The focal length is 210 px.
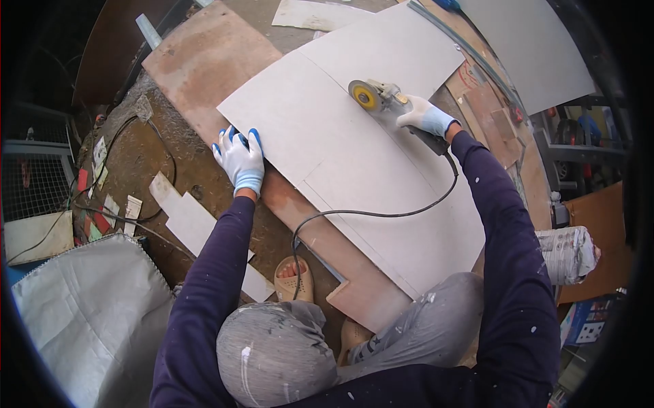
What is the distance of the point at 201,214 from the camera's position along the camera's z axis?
0.545 metres

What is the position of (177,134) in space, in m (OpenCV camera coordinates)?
(-0.457, -0.208, 0.539)

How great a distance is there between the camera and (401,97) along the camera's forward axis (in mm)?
435

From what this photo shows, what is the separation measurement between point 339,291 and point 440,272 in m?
0.323

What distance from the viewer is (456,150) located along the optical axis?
0.349m

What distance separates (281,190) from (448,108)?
2.289 ft

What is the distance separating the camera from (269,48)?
465 mm

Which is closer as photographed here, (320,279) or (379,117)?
(379,117)

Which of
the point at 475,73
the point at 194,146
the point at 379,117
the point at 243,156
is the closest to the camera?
the point at 243,156

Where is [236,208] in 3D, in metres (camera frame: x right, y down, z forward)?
(-0.155, 0.019, 0.370)

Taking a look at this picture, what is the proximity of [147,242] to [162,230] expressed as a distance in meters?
0.096

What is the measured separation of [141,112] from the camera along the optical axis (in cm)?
51.1

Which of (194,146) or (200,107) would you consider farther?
(194,146)

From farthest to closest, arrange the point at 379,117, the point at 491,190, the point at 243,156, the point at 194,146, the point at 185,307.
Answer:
1. the point at 194,146
2. the point at 379,117
3. the point at 243,156
4. the point at 491,190
5. the point at 185,307

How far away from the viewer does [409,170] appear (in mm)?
532

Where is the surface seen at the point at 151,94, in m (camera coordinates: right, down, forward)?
(-0.613, -0.381, 0.502)

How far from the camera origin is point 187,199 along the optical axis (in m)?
0.545

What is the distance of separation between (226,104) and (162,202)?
0.388 meters

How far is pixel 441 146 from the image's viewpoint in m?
0.429

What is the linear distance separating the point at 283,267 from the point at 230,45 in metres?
0.692

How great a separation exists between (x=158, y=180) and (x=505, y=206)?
34.70 inches

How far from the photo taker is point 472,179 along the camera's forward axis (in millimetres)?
308
